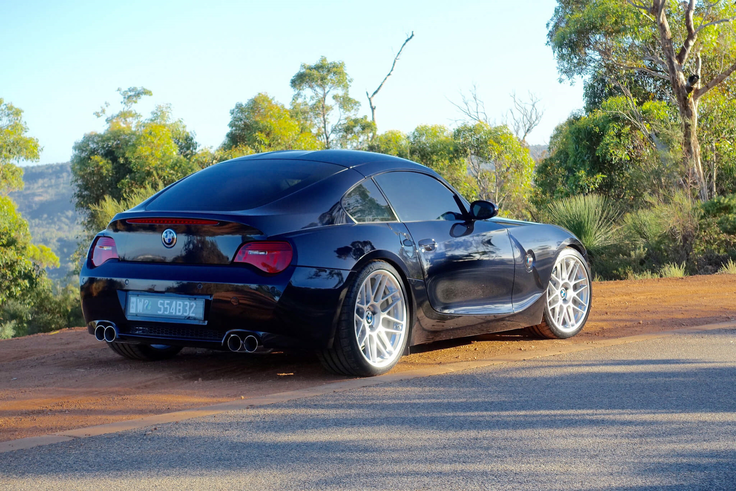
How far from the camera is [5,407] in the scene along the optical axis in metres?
4.57

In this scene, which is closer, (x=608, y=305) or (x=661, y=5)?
(x=608, y=305)

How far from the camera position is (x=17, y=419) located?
4250mm

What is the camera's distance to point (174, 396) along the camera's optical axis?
4.73 metres

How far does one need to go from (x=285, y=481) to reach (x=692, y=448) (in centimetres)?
178

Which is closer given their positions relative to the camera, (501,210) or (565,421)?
(565,421)

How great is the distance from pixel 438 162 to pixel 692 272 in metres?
18.5

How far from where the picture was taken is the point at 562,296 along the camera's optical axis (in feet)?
22.5

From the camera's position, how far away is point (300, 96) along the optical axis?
4922 cm

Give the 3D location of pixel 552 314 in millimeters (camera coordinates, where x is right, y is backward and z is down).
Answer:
(1560, -6730, 584)

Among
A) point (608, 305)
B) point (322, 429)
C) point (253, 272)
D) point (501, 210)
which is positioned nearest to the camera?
point (322, 429)

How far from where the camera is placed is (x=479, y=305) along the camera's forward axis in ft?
19.5

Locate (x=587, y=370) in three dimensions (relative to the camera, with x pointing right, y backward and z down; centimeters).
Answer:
(146, -532, 84)

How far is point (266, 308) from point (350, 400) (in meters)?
0.72

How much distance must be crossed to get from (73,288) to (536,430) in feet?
95.6

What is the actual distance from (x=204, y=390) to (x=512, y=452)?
217 centimetres

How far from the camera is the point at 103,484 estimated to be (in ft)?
10.1

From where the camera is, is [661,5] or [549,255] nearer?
[549,255]

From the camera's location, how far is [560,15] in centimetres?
3256

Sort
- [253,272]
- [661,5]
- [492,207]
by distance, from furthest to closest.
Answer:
[661,5] → [492,207] → [253,272]

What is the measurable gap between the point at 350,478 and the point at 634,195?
23.2 metres

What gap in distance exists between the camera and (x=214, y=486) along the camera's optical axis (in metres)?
3.03

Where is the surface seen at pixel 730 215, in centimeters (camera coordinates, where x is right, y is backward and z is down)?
(817, -1800, -68)
